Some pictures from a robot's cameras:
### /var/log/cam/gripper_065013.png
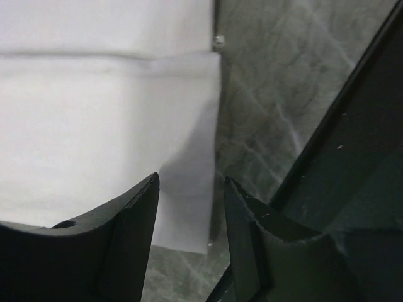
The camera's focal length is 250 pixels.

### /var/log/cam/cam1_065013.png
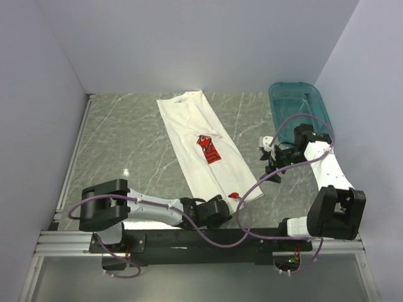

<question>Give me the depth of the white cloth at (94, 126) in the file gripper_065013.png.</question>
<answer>Estimated at 6.3 inches.</answer>
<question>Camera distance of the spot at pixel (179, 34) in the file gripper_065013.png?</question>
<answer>That's 5.6 inches.</answer>
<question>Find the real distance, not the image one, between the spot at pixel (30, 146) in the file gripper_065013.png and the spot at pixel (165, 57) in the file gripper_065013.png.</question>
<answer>Straight line: 4.5 inches.</answer>
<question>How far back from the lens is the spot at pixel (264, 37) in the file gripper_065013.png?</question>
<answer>About 5.3 inches.</answer>
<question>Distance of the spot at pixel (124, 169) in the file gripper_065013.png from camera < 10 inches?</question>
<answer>Yes</answer>
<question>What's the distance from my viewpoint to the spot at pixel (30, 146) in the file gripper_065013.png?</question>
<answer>About 6.7 inches from the camera.</answer>
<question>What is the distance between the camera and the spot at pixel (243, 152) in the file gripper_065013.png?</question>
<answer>Its depth is about 5.9 inches.</answer>
